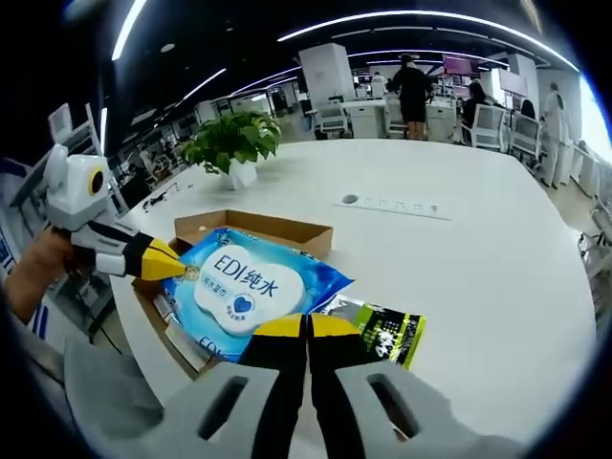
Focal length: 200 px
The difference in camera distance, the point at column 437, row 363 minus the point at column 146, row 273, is 2cm.
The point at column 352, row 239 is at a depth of 38cm.
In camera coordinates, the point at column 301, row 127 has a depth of 456cm.
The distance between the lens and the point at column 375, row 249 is 35cm.
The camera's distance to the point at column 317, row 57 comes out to 394cm.
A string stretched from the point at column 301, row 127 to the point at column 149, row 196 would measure 413cm.
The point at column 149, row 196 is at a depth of 125cm.
